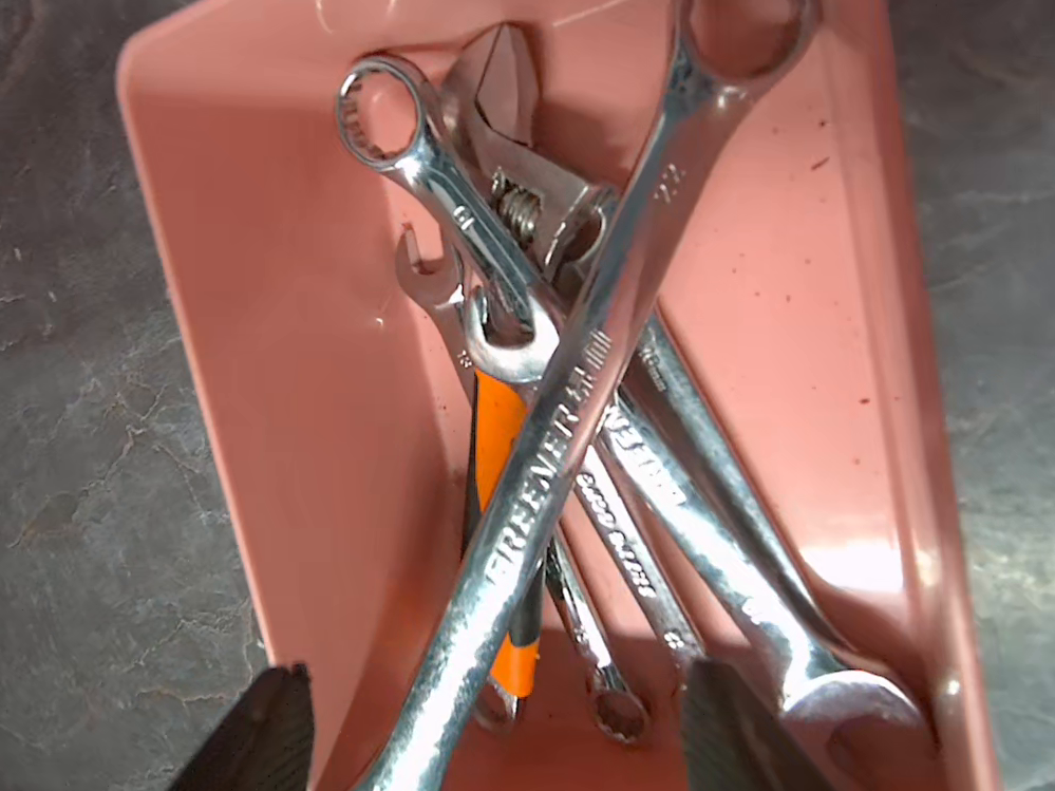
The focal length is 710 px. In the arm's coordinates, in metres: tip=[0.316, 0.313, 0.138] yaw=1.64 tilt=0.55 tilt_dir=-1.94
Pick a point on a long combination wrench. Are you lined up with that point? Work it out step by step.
Long combination wrench: pixel (582, 384)
Where the gripper would land: (705, 404)
Gap right in the image ≈ -0.023 m
Gap up in the image ≈ 0.013 m
Image right, in the arm's axes = (cos(yaw), sin(yaw)) = (cos(1.64), sin(1.64)) = (-0.069, 0.998)
Image up, in the arm's axes = (-sin(yaw), cos(yaw)) = (-0.998, -0.069)
Move = gap right * image right + gap up * image up = -0.023 * (-0.069, 0.998) + 0.013 * (-0.998, -0.069) = (-0.011, -0.024) m
New position = tip + move = (0.316, 0.313) + (-0.011, -0.024) = (0.305, 0.289) m
Length of the move = sqrt((-0.011)^2 + (-0.024)^2) = 0.026 m
Lined up (within 0.02 m)? 0.026 >= 0.02, so no
